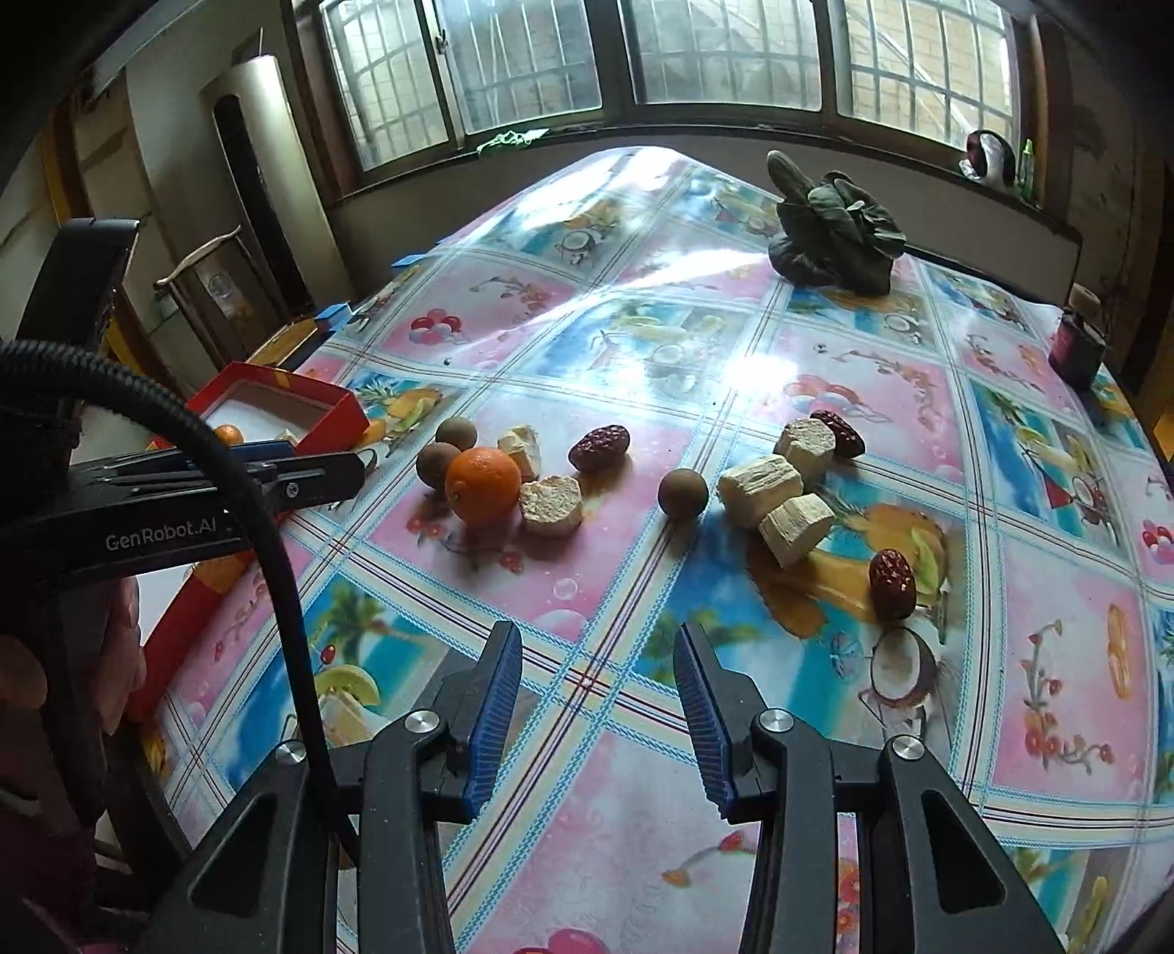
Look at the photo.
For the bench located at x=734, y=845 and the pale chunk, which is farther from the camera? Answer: The pale chunk
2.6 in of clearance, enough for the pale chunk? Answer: Yes
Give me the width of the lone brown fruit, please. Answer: Roughly 0.8 in
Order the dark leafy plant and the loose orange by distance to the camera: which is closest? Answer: The loose orange
